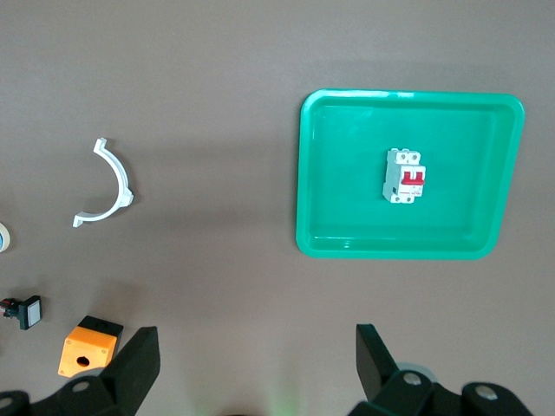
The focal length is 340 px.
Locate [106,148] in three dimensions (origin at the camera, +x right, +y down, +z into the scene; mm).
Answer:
(-272, -95, 523)

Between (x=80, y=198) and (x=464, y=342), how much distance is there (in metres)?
0.739

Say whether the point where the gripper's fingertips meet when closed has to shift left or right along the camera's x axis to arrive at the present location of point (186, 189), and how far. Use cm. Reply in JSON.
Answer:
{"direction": "left", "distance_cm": 14.0}

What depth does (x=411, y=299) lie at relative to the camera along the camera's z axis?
608 mm

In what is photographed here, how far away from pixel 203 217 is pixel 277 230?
126 millimetres

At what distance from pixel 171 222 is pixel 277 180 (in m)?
0.192

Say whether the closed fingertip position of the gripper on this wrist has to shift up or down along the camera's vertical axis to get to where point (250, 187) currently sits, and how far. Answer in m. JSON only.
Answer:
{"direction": "up", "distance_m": 0.095}

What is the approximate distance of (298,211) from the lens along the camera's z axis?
53.6 centimetres

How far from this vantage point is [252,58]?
48.9 centimetres

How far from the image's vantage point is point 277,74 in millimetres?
495

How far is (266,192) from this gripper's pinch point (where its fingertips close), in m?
0.394

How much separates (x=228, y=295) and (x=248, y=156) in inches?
9.98

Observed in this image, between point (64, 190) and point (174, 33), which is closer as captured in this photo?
point (174, 33)

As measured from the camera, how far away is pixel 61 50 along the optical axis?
48.2cm

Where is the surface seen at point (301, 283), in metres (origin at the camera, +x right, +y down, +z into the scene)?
(0.039, 0.132, 0.596)

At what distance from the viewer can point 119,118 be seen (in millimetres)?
510

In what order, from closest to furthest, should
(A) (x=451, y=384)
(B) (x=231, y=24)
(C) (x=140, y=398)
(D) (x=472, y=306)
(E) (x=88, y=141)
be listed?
(C) (x=140, y=398) → (B) (x=231, y=24) → (E) (x=88, y=141) → (D) (x=472, y=306) → (A) (x=451, y=384)

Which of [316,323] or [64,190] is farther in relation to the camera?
[316,323]

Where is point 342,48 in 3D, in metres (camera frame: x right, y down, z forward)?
(0.092, -0.235, 0.486)

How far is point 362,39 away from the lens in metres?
0.483

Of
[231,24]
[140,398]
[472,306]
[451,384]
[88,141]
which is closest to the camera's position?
[140,398]

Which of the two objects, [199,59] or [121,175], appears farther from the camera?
[121,175]

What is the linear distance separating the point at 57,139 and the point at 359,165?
1.559ft

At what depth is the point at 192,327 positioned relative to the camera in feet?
2.035

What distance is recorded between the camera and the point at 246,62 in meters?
0.490

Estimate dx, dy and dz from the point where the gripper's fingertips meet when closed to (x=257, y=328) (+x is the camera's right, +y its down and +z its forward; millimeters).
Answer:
(-31, 162, 459)

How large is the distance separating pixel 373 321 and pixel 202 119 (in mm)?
465
